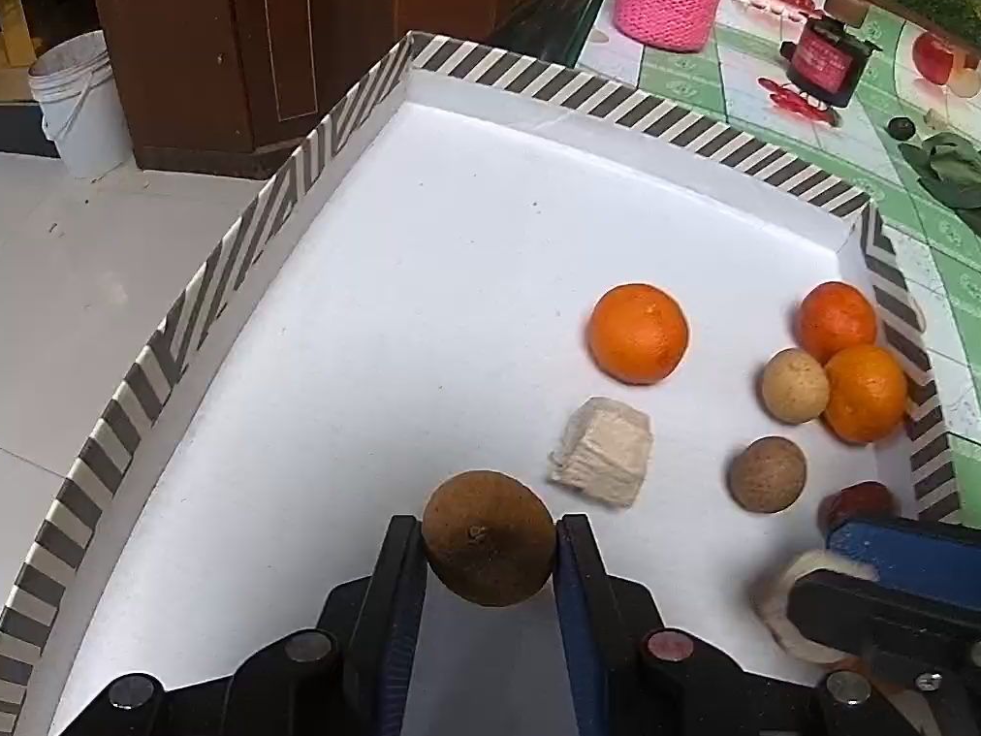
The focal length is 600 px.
Q1. right or left: where does the white tray at 476,208 have to go to get to the dark jar?
(a) right (b) left
A1. (a) right

Q2. Image-space vertical direction needed to move the round brown fruit at 487,536 onto the dark jar: up or down?
(a) up (b) down
A2. (a) up

Q3. Does sliding the dark jar across to the round brown fruit at 487,536 bring it closer to the camera or take it farther from the camera?
(a) closer (b) farther
A3. (a) closer

Q4. Camera-relative depth: does the white tray at 476,208 move closer or farther to get to the pale chunk?
(a) farther (b) closer
A4. (b) closer

Q5. Versus the pale chunk, is the dark jar further right or further left in the image?
(a) left (b) right
A5. (b) right

Q6. Someone wants to drag the dark jar to the round brown fruit at 487,536. Do they drag it right or left in the picture?
(a) right (b) left
A6. (b) left

Q7. Does the round brown fruit at 487,536 come in wider than 0.5 in?
(a) No (b) Yes
A7. (b) Yes

